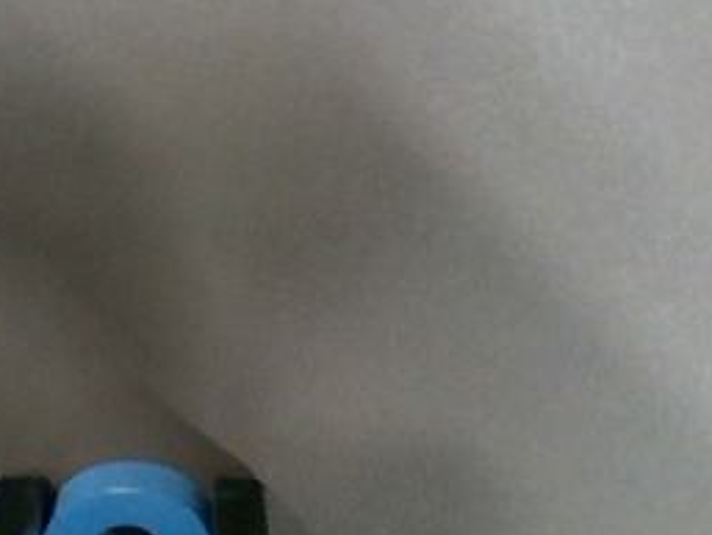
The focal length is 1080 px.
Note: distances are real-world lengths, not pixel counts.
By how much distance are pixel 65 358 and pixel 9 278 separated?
0.046ft

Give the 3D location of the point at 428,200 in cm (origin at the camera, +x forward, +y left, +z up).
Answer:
(14.9, -0.9, 0.9)

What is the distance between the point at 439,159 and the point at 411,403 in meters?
0.036

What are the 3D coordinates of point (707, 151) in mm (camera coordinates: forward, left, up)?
(151, -47, 16)

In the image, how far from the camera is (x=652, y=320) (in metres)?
0.159

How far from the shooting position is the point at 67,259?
145mm

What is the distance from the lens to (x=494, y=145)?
0.147 meters

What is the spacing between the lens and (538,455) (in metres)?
0.164

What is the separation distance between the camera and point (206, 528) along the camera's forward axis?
15.3cm

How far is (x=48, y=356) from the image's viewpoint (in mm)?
149

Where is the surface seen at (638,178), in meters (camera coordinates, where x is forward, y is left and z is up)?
(0.151, -0.038, 0.012)

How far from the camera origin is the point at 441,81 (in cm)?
14.3

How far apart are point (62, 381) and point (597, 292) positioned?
7.6cm

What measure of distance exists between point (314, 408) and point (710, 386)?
56 mm

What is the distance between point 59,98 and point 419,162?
49 millimetres

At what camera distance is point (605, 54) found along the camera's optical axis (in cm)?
14.5

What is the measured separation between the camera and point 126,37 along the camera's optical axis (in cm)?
13.6

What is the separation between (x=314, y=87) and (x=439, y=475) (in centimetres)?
6.0
